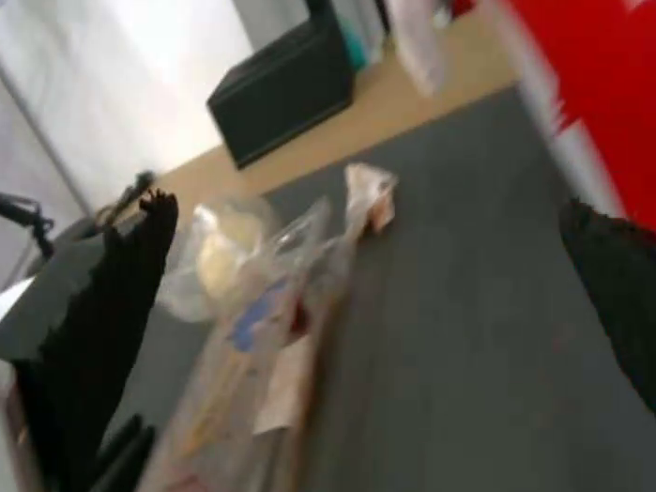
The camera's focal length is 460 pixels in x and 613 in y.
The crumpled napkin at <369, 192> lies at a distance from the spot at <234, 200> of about thirteen centimetres.
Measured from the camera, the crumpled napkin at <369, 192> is forty centimetres away.
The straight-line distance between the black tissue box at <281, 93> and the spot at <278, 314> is thirty-seven centimetres.
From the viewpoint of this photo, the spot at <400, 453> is twenty-six centimetres away.
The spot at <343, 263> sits forty centimetres from the camera.
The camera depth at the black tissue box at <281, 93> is sixty-five centimetres.
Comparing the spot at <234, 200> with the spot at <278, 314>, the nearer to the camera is the spot at <278, 314>.
